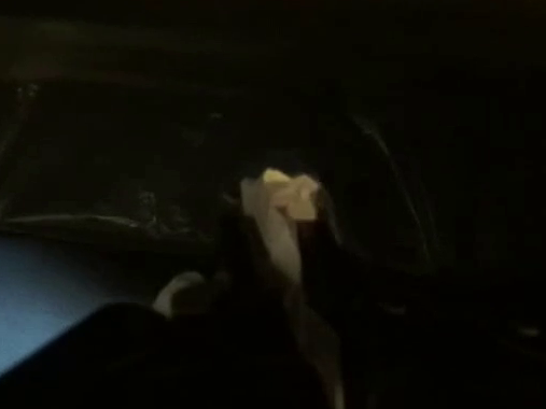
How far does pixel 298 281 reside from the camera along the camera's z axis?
0.485ft

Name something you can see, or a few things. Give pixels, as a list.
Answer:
- paper (290,202)

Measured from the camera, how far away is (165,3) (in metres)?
0.080

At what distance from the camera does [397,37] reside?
8.4 centimetres

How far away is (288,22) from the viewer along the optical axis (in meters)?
0.082

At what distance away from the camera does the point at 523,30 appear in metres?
0.083

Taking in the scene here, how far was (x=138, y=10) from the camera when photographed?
0.081 metres

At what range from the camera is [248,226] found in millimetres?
156

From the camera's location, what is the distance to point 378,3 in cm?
8.0
